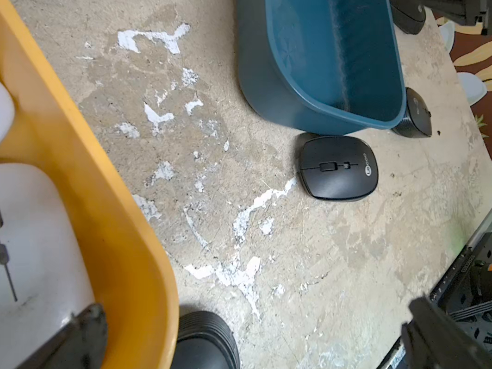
gripper move toward the blue bin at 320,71: right: 0.062m, up: 0.000m, forward: 0.276m
left or right from the jaws to the black mice at 336,159: right
the black mice at 336,159 along-axis offset from fingertips: 0.185m
